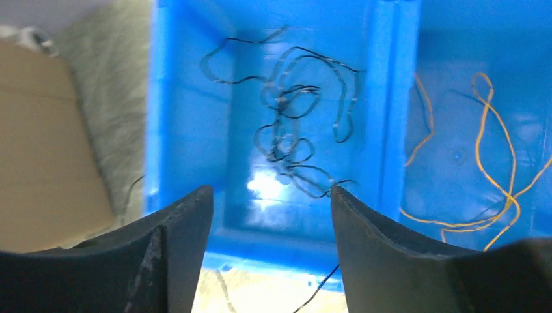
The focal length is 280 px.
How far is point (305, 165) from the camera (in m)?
0.272
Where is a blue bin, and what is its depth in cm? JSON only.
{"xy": [271, 237], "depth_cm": 28.0}
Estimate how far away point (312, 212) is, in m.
0.274
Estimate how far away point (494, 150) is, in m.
0.238
